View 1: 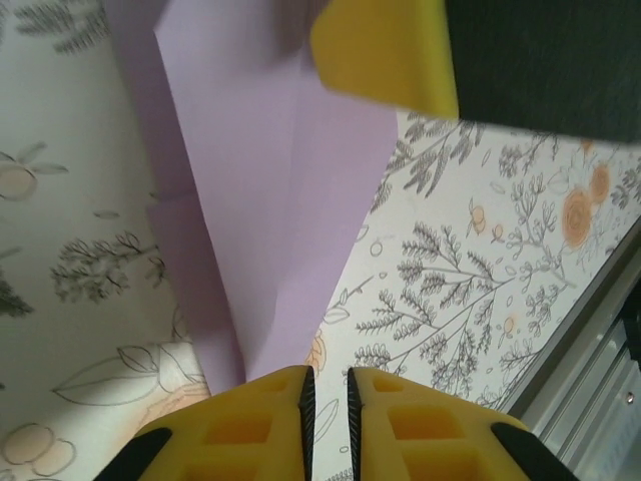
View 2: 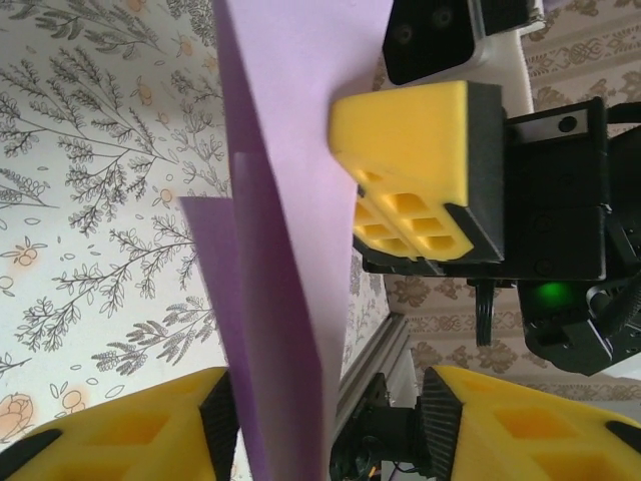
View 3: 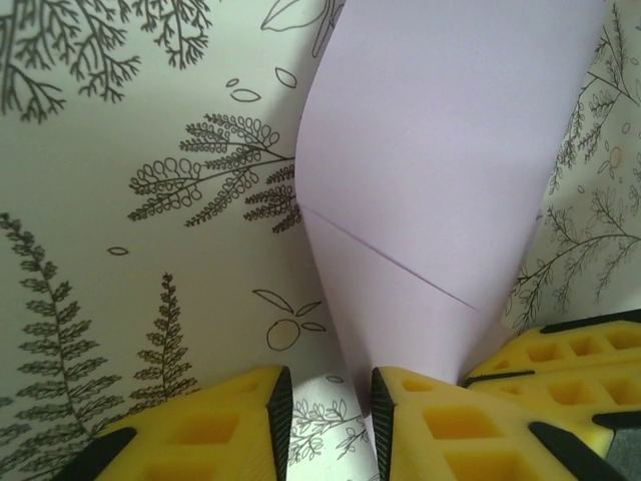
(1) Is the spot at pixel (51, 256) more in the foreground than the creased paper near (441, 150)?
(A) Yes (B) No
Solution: (A)
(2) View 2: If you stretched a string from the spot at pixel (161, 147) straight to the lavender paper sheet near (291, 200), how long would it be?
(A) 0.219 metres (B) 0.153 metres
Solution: (A)
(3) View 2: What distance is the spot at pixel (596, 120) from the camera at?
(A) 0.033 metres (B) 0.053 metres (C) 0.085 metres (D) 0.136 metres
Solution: (D)
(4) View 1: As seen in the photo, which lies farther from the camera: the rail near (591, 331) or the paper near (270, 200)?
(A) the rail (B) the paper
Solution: (A)
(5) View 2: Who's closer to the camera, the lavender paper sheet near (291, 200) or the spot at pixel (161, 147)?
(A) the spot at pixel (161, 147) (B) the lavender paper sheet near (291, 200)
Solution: (B)
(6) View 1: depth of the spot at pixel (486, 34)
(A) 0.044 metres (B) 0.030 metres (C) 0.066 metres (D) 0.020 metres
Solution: (C)
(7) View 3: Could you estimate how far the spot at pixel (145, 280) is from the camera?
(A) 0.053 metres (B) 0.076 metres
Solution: (B)
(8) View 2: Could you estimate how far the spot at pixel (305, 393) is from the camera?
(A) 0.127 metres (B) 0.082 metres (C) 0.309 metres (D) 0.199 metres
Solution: (B)
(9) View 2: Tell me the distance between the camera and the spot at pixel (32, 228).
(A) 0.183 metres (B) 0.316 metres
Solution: (A)
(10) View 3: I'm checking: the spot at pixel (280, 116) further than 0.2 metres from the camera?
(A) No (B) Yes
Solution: (A)
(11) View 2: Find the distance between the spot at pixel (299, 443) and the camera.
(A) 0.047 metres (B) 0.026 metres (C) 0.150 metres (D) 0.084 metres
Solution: (D)
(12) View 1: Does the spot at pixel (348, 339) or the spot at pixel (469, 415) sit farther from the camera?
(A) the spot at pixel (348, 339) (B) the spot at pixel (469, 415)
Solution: (A)
